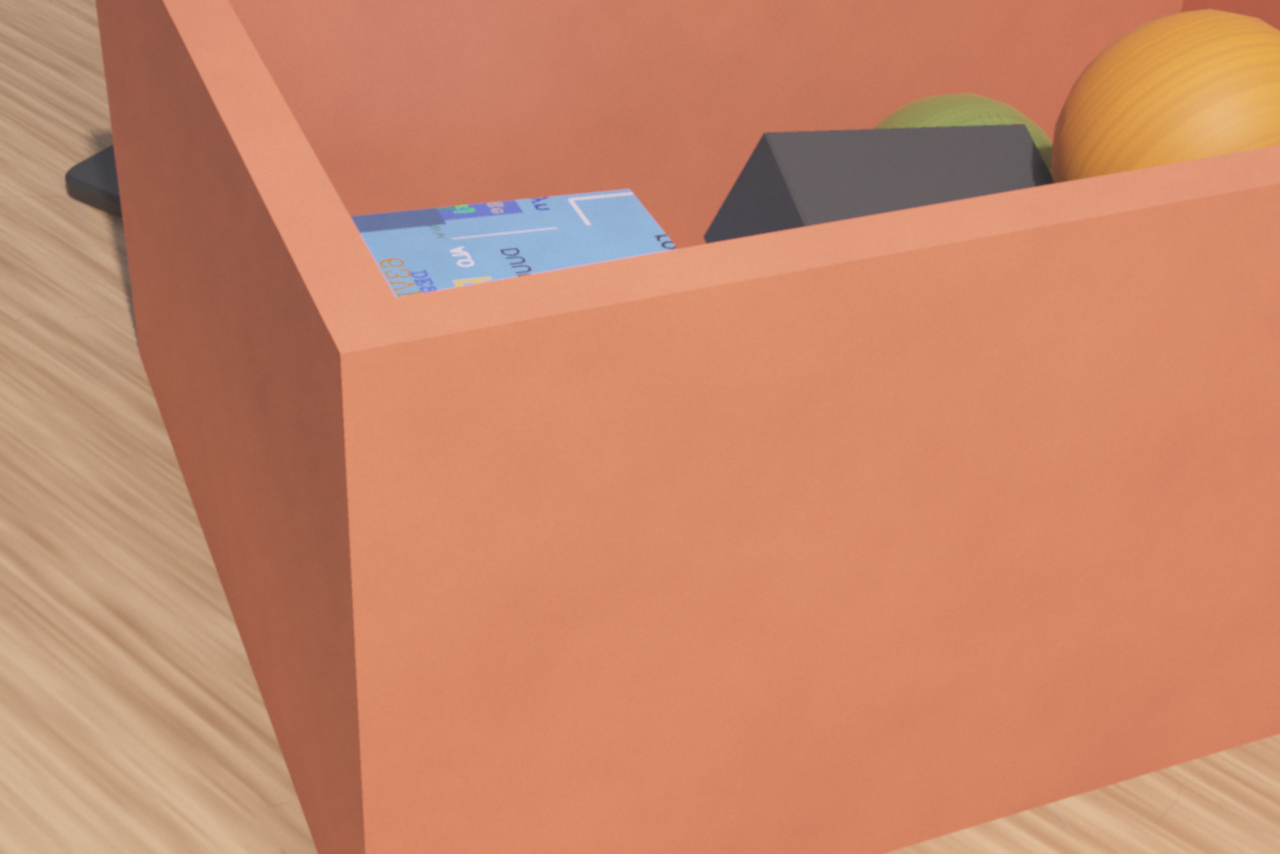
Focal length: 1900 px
Operator: Estimate how far from the lens point column 790, row 815 is. In cm, please.
Robot: 42.6 cm
Operator: From this vantage point, how far off is point column 60, row 40? In cm, please.
Robot: 77.4 cm
Operator: How far away from the viewer does point column 1063, row 301 sit? In cm, please.
Robot: 36.5 cm
Operator: Checking: how far is point column 625, row 375 from my camera right now? In cm, please.
Robot: 33.2 cm
